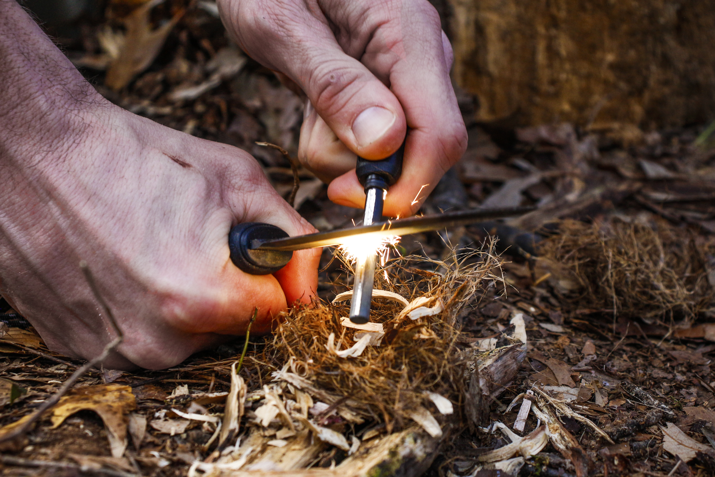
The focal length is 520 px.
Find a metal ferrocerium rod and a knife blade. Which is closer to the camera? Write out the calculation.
Metal ferrocerium rod: at (366, 261), depth: about 19.9 cm
Knife blade: at (385, 228), depth: about 17.5 cm
Compare the depths: 17.5 < 19.9
Answer: knife blade
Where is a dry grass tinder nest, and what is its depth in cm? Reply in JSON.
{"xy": [400, 345], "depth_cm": 18.5}
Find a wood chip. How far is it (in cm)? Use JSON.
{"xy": [362, 327], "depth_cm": 19.4}
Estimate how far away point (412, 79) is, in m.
0.240
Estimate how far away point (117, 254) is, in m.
0.193
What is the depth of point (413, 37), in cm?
24.7
